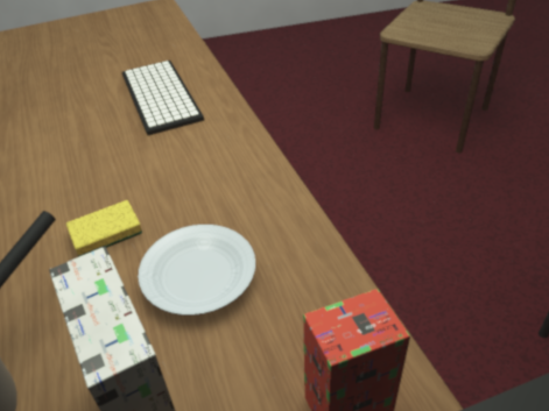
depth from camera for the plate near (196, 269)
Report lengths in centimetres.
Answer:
82.5
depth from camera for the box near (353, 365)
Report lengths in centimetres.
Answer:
51.9
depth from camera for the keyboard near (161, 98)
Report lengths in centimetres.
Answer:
119.7
